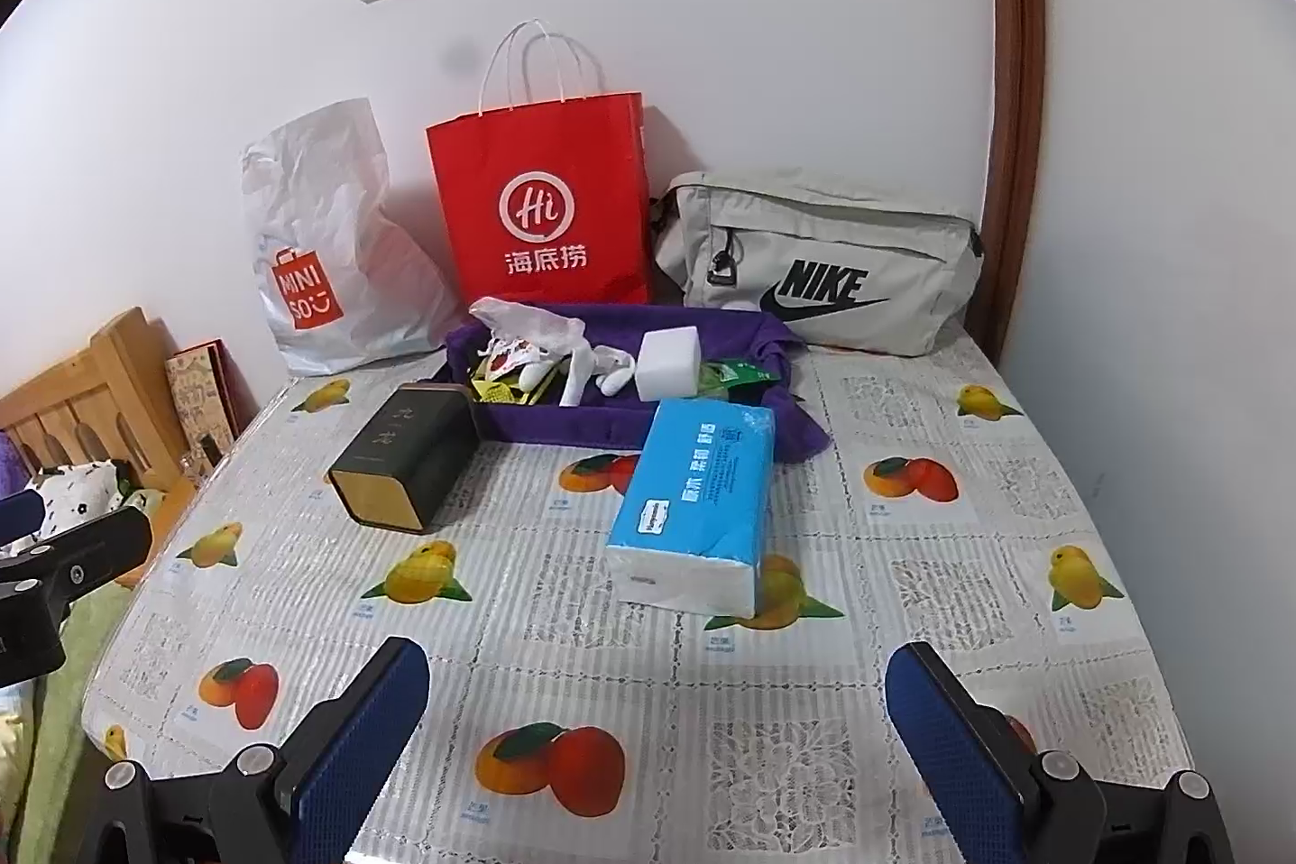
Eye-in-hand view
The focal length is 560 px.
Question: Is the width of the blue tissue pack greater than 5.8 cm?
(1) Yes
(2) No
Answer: 1

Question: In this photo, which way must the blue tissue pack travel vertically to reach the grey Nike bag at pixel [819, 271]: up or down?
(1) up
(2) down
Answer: 1

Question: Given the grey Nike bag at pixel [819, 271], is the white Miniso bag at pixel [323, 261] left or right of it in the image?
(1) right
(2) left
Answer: 2

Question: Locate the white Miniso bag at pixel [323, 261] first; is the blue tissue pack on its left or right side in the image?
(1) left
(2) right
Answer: 2

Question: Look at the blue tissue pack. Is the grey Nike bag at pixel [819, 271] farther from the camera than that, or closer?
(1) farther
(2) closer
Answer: 1

